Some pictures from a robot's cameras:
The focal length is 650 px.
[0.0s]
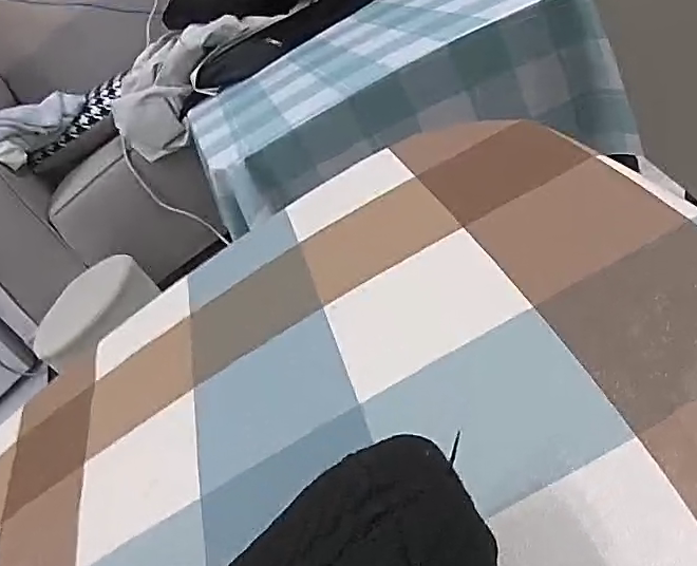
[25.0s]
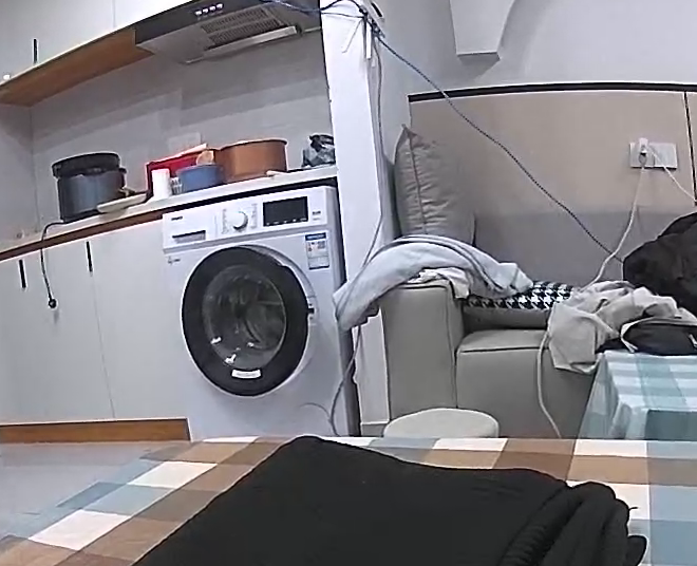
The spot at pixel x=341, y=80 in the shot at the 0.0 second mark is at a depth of 36.6 in.
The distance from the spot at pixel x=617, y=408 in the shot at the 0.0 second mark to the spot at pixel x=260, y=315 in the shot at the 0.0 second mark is 6.5 in.
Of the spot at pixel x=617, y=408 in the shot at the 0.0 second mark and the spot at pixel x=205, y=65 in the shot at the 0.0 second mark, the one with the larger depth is the spot at pixel x=205, y=65 in the shot at the 0.0 second mark.
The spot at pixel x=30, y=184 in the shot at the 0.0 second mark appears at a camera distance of 60.2 in.
